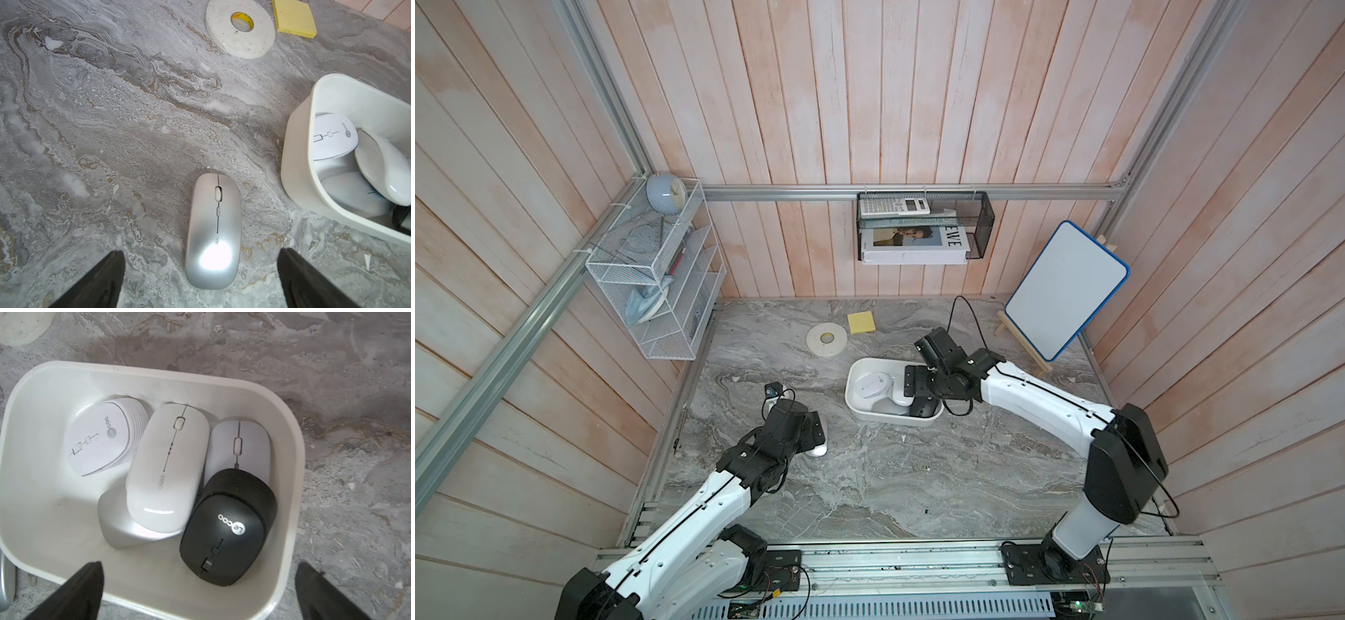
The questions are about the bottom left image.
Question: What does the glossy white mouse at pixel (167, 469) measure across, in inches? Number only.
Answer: 2.3

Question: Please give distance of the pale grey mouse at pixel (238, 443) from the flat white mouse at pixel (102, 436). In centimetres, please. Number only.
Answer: 13.2

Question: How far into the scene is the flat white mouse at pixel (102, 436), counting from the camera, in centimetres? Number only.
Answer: 20.9

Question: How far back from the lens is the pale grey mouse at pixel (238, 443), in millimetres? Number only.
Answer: 193

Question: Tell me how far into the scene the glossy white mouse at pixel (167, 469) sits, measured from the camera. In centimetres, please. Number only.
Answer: 17.2

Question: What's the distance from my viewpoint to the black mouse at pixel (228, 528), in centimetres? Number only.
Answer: 15.5

